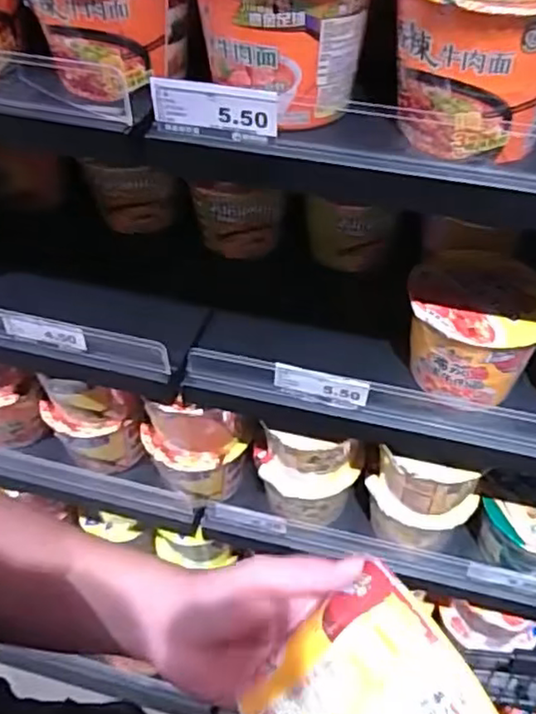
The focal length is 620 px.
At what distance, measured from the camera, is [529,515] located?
70.8 centimetres

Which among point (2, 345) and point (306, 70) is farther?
point (2, 345)

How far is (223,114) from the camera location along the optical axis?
42.4 cm

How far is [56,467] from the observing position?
0.834 m

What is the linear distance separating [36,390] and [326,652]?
0.586 m

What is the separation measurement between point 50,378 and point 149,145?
347mm

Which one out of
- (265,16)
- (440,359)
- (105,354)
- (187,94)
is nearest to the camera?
(265,16)

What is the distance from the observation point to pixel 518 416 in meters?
0.570

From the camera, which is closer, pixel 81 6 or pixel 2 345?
pixel 81 6

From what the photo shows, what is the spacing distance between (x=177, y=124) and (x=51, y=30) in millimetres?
118

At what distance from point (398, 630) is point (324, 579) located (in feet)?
0.168

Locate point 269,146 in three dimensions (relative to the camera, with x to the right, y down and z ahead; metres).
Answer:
(0.001, -0.150, 0.426)

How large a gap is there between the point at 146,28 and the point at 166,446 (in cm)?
47.4

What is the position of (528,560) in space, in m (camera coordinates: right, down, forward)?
(0.298, 0.227, 0.734)

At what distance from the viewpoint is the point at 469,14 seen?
0.335m

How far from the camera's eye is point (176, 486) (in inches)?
31.80

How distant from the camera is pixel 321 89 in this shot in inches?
16.48

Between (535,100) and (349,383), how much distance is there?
12.07 inches

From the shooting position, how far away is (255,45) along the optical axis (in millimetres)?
395

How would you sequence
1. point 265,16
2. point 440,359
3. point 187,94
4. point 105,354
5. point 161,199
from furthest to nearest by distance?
point 161,199 > point 105,354 > point 440,359 > point 187,94 > point 265,16

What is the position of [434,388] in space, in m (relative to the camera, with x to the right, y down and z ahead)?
(0.160, 0.027, 0.597)

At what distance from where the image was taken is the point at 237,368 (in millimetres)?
635

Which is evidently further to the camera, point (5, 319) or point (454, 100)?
point (5, 319)
